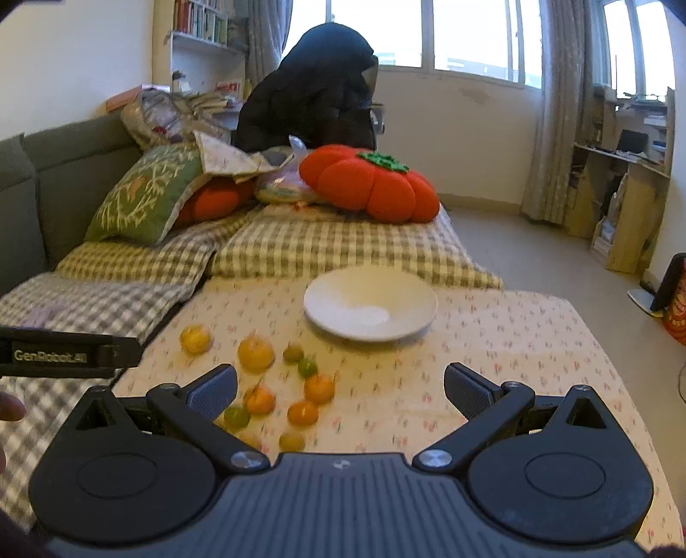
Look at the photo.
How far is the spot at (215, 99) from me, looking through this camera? 1.27 m
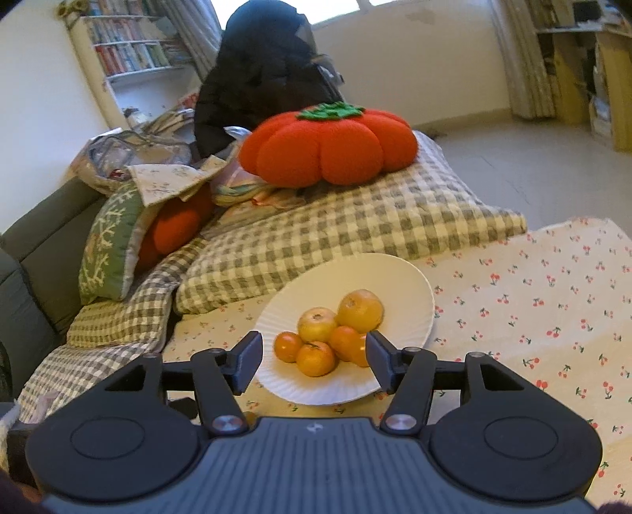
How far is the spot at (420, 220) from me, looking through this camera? 0.39 m
